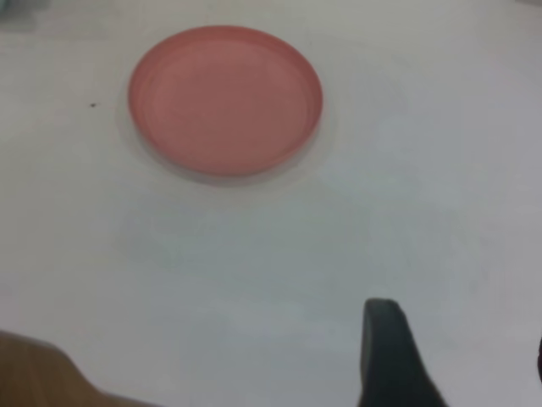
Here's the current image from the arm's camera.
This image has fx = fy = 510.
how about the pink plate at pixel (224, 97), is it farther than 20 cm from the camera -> Yes
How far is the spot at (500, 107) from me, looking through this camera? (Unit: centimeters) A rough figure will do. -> 59 cm
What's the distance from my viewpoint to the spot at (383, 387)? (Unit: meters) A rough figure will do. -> 0.09 m
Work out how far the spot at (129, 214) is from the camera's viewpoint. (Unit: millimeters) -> 483 mm
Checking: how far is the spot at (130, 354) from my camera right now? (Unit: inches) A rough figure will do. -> 16 in
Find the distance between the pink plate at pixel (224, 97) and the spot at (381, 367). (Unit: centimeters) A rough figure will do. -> 49 cm
